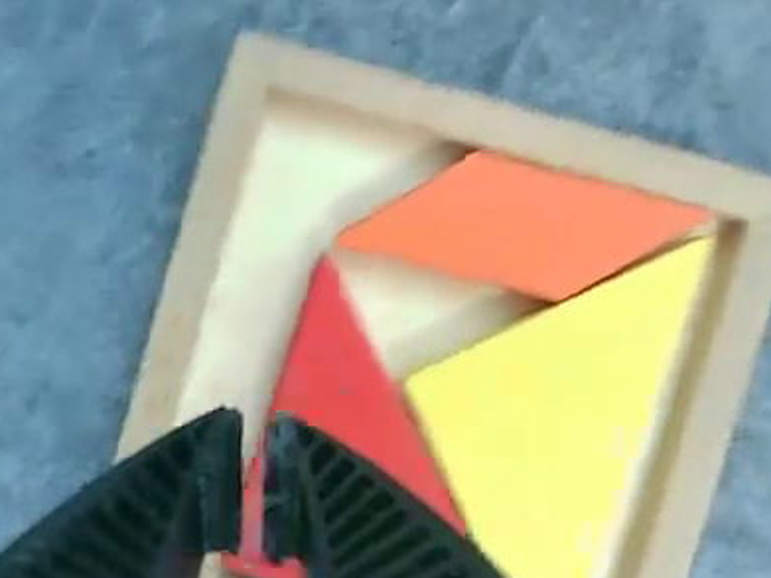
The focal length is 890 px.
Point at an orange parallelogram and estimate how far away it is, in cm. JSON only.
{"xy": [523, 217], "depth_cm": 19.3}
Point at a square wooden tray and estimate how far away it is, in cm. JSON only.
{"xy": [493, 113], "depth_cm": 19.5}
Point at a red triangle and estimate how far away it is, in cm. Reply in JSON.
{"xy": [346, 389], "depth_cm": 19.5}
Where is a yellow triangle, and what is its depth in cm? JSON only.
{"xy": [572, 427], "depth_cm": 19.3}
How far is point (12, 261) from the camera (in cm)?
20.3
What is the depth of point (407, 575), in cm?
9.5
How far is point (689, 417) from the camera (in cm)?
19.5
